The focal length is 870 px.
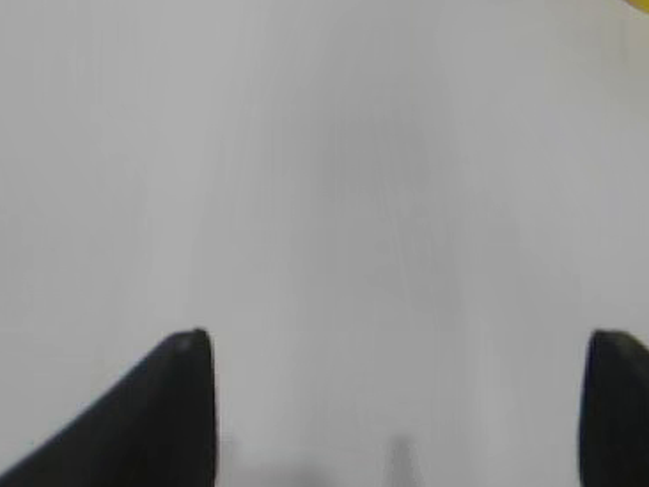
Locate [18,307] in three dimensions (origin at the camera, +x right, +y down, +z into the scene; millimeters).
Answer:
(-122, 25, 364)

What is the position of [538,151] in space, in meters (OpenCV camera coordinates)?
(0.091, -0.039, 0.365)

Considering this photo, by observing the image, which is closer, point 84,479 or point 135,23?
point 84,479

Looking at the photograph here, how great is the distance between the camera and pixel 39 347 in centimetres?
35.0

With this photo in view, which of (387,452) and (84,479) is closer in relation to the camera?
(84,479)

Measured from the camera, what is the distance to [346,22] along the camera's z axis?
436mm

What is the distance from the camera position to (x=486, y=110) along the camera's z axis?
383 mm

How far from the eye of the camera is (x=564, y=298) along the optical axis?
1.056 ft

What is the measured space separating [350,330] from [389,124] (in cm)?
10.5

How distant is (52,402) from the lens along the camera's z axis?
335 millimetres

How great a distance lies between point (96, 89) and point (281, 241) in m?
0.14

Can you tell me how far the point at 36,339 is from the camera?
1.159ft

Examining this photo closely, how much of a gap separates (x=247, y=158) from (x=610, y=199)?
158 mm

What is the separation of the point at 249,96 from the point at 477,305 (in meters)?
0.16

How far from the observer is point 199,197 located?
382mm

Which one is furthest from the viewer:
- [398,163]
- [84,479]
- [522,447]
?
[398,163]

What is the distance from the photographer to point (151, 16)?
46.4 cm

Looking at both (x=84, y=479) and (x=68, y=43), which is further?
(x=68, y=43)

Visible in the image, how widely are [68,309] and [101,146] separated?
0.290 ft

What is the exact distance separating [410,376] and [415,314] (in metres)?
0.03

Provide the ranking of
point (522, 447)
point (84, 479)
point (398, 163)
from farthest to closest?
point (398, 163) > point (522, 447) > point (84, 479)

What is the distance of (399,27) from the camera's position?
427 millimetres

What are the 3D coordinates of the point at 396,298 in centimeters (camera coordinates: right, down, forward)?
(2.7, 2.1, 33.4)
